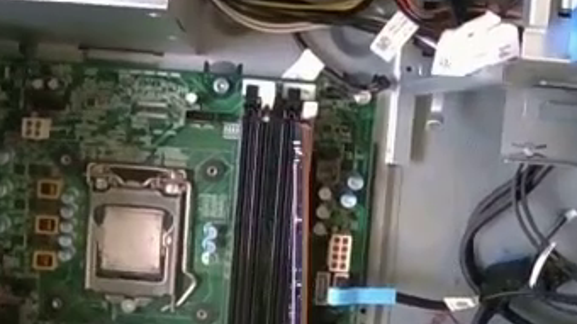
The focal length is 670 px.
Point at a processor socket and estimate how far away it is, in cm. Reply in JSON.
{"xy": [140, 202], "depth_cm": 33.9}
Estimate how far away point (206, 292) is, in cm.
34.8
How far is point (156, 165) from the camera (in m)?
0.343
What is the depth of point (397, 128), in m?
0.349
